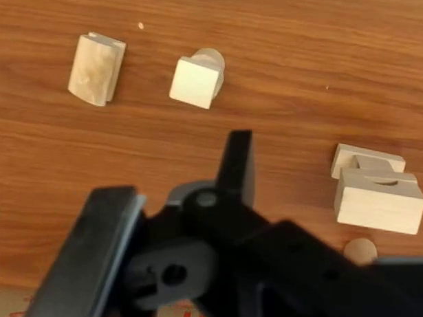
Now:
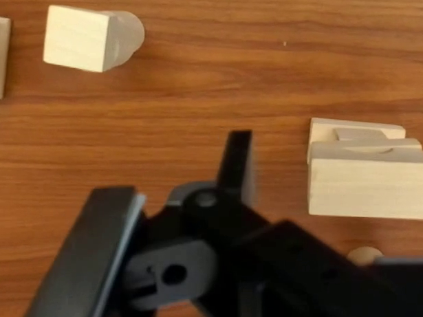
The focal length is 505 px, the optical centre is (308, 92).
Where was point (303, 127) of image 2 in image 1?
[330, 148]
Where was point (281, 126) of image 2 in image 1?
[314, 146]
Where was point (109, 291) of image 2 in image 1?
on the gripper
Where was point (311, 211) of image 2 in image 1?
[338, 220]
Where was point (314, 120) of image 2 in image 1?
[340, 146]
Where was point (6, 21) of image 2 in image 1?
[123, 45]
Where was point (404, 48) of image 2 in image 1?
[413, 102]
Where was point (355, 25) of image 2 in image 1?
[381, 81]
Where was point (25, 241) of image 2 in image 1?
hidden
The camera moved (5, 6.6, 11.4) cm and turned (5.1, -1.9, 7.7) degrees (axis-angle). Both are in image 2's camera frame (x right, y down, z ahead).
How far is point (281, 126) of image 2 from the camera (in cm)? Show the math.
Match in image 1: (314, 146)
Lens distortion: small
Without the rotation = (314, 146) rotated by (-5.1, 1.9, -7.7) degrees = (341, 190)
Disparity in y = 190 - 126 = 64 px
Pixels from centre = 190 - 92 = 98 px
Depth = (focal length × move down - pixels from centre × move ahead) / disparity = (505 × 6.6 - 98 × 11.4) / 64 = (3333 - 1117.2) / 64 = 2215.8 / 64 = 34.6 cm
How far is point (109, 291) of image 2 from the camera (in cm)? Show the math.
Match in image 1: it moves with the camera, so can't triangulate
Estimated depth ≈ 8.6 cm
